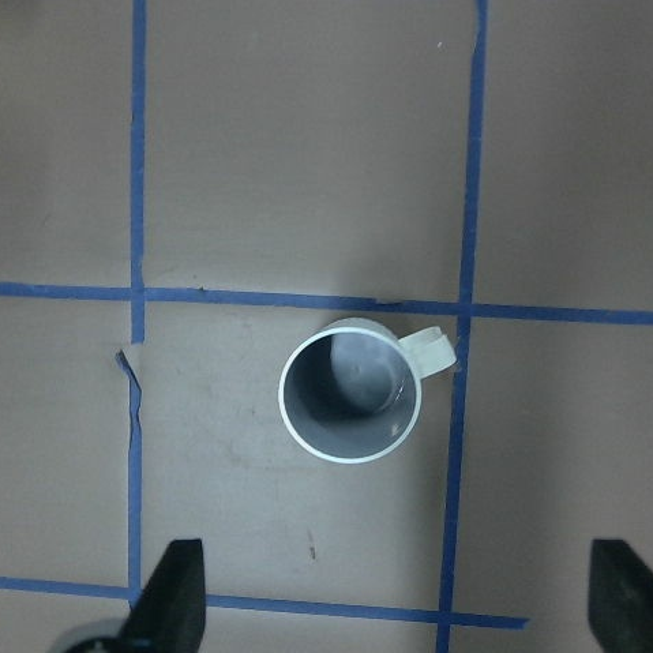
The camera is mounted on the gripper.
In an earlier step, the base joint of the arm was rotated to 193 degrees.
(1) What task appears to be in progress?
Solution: Possibly picking up or placing a mug
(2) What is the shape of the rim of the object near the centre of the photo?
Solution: Circular
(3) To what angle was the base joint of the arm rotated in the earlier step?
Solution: The base joint was rotated to 193 degrees.
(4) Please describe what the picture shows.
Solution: The picture shows a white mug with a handle on a greyish surface marked with a grid of blue lines, with dark gripper fingers at the lower edge.
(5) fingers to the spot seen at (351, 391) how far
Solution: Approximately 25.1 cm.
